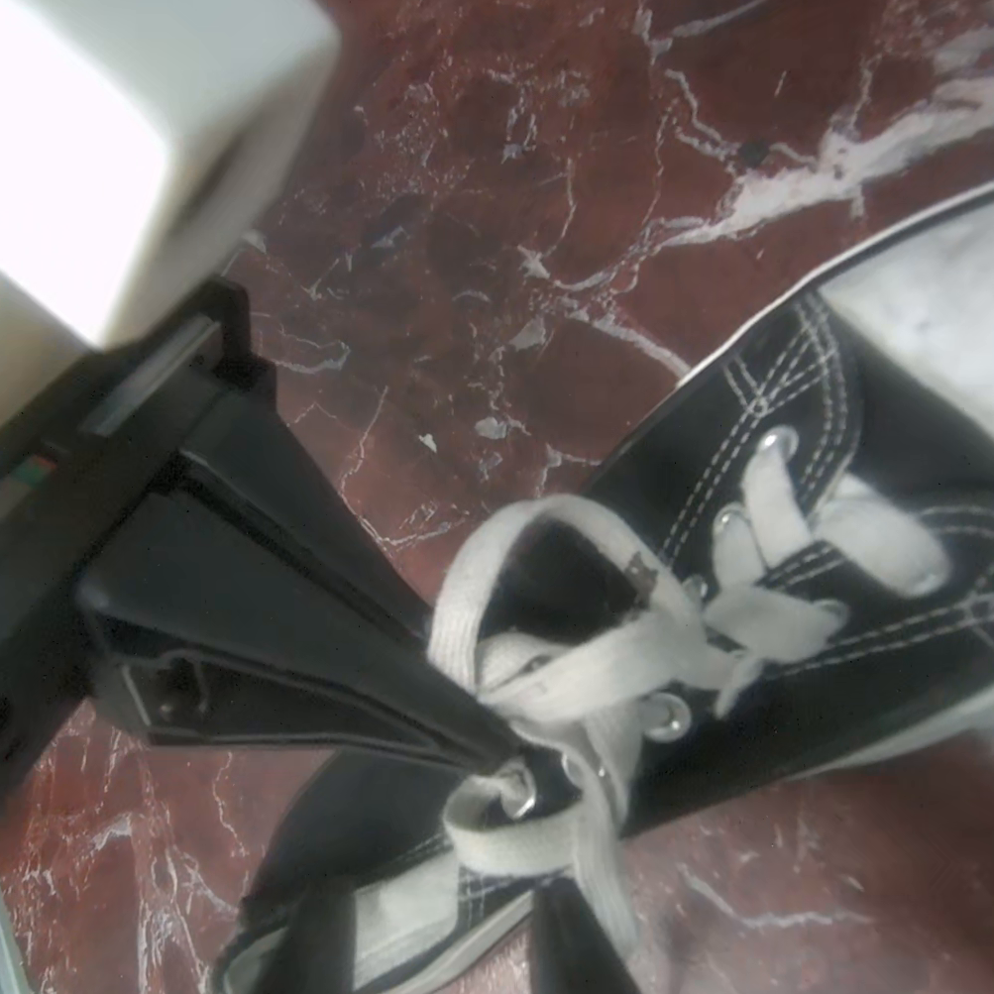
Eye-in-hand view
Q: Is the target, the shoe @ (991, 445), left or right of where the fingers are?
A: Right.
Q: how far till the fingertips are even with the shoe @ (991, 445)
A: 4.2 centimetres.
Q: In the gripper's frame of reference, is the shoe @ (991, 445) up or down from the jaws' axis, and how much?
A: Up 5.0 centimetres.
